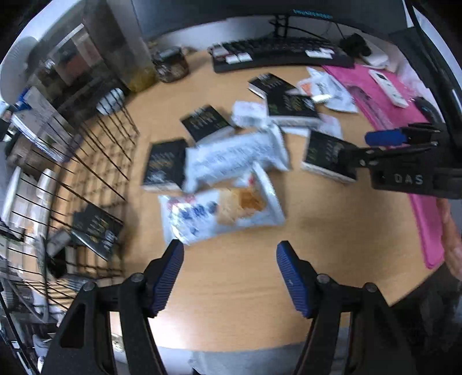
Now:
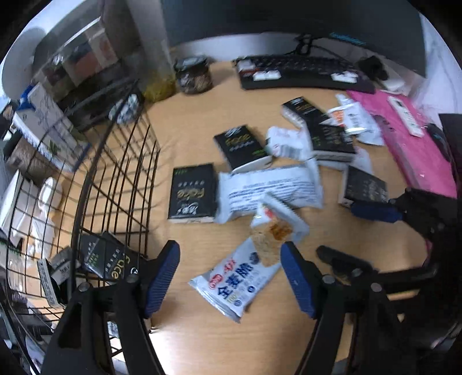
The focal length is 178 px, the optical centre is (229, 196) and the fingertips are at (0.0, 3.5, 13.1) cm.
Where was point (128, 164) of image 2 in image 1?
[112, 148]
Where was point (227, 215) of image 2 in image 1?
[192, 182]
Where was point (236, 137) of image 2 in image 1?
[201, 114]
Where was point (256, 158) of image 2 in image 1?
[217, 130]
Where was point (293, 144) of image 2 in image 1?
[255, 114]
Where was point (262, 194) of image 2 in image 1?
[223, 160]
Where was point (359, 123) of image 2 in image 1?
[325, 90]
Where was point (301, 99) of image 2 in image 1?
[267, 74]
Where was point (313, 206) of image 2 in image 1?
[273, 168]
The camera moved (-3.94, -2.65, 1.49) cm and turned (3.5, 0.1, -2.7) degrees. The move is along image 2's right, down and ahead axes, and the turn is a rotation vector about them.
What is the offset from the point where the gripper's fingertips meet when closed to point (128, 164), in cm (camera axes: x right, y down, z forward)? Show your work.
In image 1: (112, 148)
Lens distortion: too large to triangulate
Depth ≈ 23.6 cm
Right of the camera ≈ -15.2 cm
Down from the camera ≈ -4.8 cm
From the fingertips = (right, down, depth) - fingertips = (-15.2, -4.8, 23.6) - (0.0, 3.5, 13.1) = (-15.2, -8.3, 10.5) cm
Is that point where the fingertips would close? no
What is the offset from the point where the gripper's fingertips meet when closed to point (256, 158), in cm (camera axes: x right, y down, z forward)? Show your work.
In image 1: (217, 130)
Lens distortion: small
With the camera's turn undone = (217, 130) rotated by (-3.5, -0.1, 2.7) degrees = (220, 142)
Disparity in x = 220 - 256 = -36 px
Pixels from centre = 220 - 229 = -9 px
Depth = (focal length × move right - pixels from centre × move ahead) / disparity = (178 × (-3.94) - (-9) × 1.49) / (-36) = (-701.32 - (-13.41)) / (-36) = -687.91 / (-36) = 19.1 cm
Right of the camera = (x - centre x) × depth / focal length = (256 - 229) × 19.1 / 178 = 2.9 cm
Down from the camera = (y - centre y) × depth / focal length = (158 - 196) × 19.1 / 178 = -4.1 cm
From the fingertips = (right, down, depth) - fingertips = (2.9, -4.1, 19.1) - (0.0, 3.5, 13.1) = (2.9, -7.6, 6.0) cm
Is that point where the fingertips would close? no
